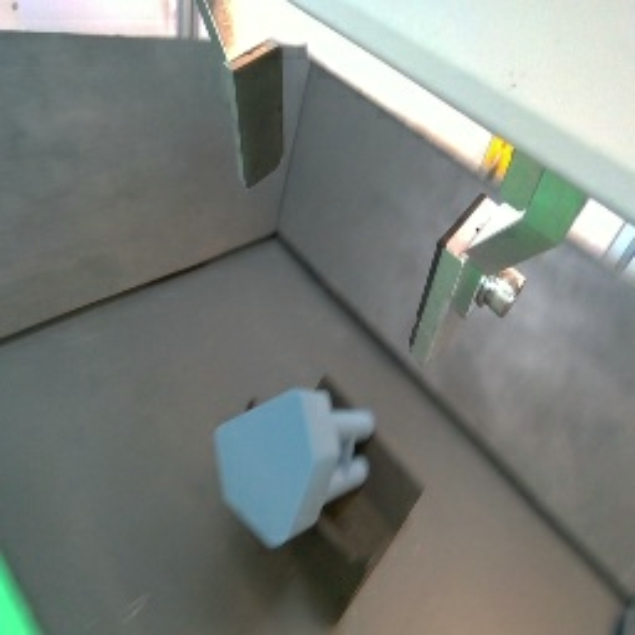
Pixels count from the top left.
The distance from the camera to pixel (x=524, y=554) is 36.0 cm.
In this image, pixel (x=172, y=318) is behind pixel (x=269, y=107) by roughly 27.1 cm.
Of pixel (x=177, y=432) and pixel (x=85, y=311), the shallower in depth is pixel (x=177, y=432).
